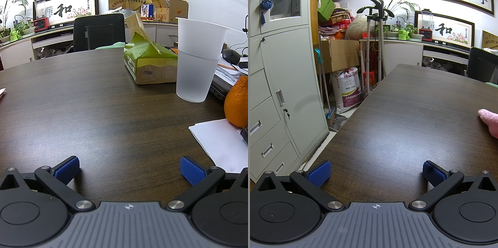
spatial distance the black chair at <98, 31> to pixel <86, 30> (cm) = 11.2
spatial distance the translucent plastic cup at <197, 61> to the torn green tissue pack at <150, 63> (cm) = 9.5
spatial distance pixel <160, 6> to pixel <133, 2> (cm) = 40.3
spatial distance pixel <37, 218> to pixel <240, 29> (cm) = 140.6
spatial distance pixel <237, 11> to pixel <215, 158> (cm) = 132.5
viewer distance to the black chair at <98, 31> (cm) = 116.5
viewer distance to the translucent plastic cup at <197, 61> (cm) = 20.3
